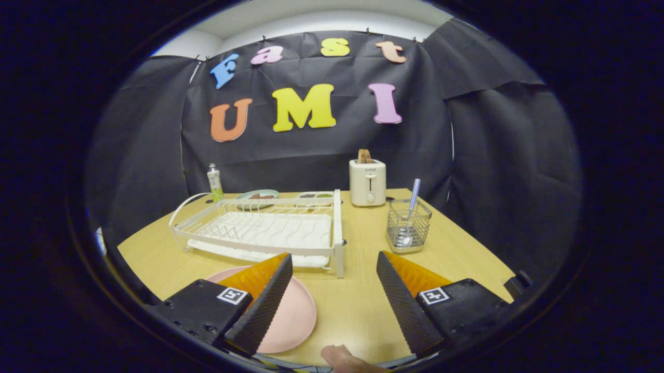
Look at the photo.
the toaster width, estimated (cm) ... 13.0
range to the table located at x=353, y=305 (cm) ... 19.5
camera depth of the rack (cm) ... 44.0
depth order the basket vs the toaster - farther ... toaster
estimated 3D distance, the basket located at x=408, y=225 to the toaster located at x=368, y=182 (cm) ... 27.4
